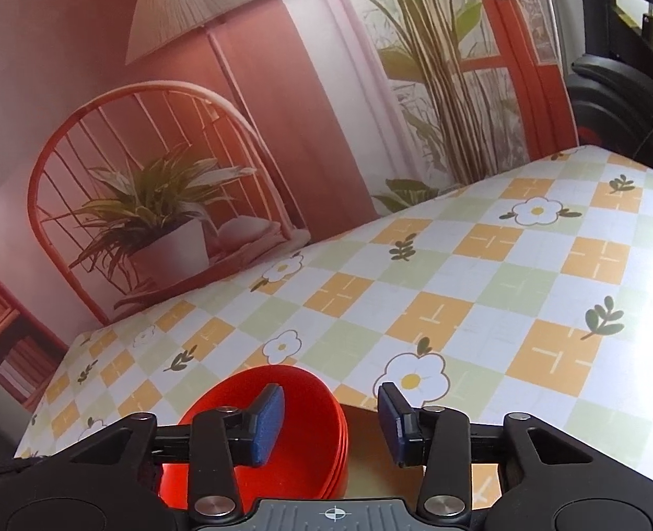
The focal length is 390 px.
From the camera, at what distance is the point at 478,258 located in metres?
0.346

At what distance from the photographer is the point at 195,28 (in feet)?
1.415

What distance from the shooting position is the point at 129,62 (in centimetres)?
43.1

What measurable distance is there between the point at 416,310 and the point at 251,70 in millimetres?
388

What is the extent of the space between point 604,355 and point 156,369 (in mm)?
446

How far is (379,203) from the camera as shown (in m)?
0.616

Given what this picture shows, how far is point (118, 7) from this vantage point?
384 mm

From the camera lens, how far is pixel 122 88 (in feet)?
1.469

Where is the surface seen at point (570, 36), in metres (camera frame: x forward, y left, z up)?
(0.729, -0.615, 0.605)

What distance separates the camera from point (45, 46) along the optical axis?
0.377m

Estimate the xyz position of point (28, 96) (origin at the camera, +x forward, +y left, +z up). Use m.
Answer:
(0.405, 0.431, 0.257)

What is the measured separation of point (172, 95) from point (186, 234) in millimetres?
224

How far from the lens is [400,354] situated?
0.296 m

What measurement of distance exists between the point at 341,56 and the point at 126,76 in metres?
0.299

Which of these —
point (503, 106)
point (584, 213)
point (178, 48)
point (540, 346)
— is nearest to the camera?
point (540, 346)

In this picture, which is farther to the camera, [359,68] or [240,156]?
[240,156]

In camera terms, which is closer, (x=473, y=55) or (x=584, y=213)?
(x=584, y=213)

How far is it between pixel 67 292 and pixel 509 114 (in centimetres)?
81.1

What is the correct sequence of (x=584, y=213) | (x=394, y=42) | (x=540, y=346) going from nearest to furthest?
(x=540, y=346) → (x=584, y=213) → (x=394, y=42)

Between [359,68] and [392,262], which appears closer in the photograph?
[392,262]

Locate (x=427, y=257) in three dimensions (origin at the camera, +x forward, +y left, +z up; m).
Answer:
(0.381, -0.100, 0.009)

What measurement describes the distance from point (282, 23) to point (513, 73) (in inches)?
13.92

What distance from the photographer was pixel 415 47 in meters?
0.495
